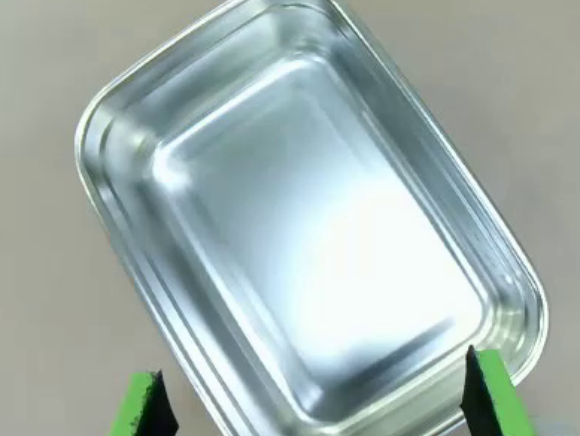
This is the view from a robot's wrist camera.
<question>The spot at (486, 396) vs the spot at (35, 135), which is nearer the lens? Tell me briefly.</question>
<answer>Closer: the spot at (486, 396)</answer>
<question>The spot at (284, 3) vs the spot at (81, 423), which is nearer the lens? Tell me briefly.</question>
<answer>Closer: the spot at (284, 3)</answer>
<question>Is the camera more than 10 cm away from the spot at (388, 221)?</question>
<answer>Yes.</answer>
<question>How far back from the lens is the spot at (456, 311)? Give it in centimeters. A rough figure will do. Tell me briefly.</question>
<answer>Depth: 23 cm.</answer>
<question>Estimate depth: the spot at (137, 182). Give it in centimeters. A rough figure will do. Tell me briefly.</question>
<answer>About 25 cm from the camera.</answer>
